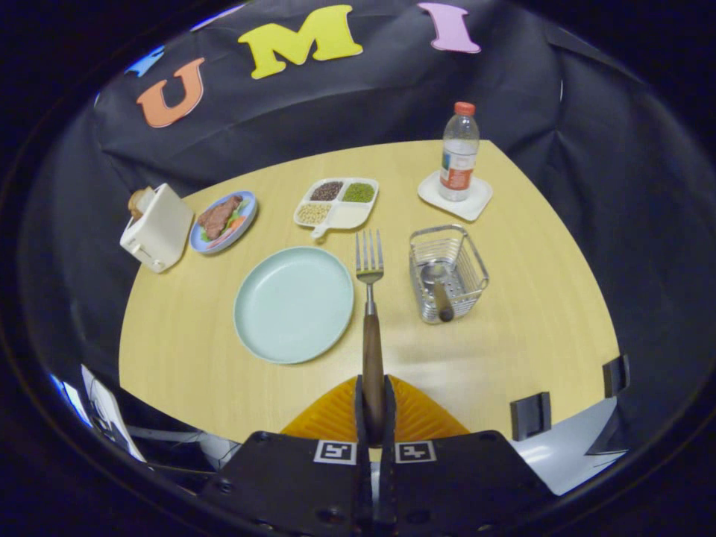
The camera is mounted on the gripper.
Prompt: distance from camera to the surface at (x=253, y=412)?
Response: Its depth is about 0.274 metres.

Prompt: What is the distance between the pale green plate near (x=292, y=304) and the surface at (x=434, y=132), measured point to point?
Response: Looks like 0.749 metres.

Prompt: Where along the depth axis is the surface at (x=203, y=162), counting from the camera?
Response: Close to 0.677 metres.

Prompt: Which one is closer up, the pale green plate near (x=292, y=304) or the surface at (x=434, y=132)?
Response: That's the pale green plate near (x=292, y=304).

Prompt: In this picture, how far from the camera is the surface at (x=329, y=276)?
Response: The camera is 0.385 metres from the surface at (x=329, y=276).

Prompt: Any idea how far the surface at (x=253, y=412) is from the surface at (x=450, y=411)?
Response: approx 0.286 metres

